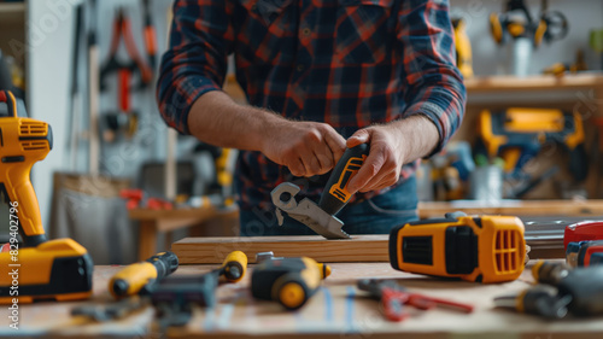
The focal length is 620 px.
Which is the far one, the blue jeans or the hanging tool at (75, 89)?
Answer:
That's the hanging tool.
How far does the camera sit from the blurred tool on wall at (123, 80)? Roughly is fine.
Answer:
2.6 m from the camera.
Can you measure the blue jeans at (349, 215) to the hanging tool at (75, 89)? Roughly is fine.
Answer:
Straight line: 1.6 m.
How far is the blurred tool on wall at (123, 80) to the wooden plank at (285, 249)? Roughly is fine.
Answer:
About 1.8 m apart.
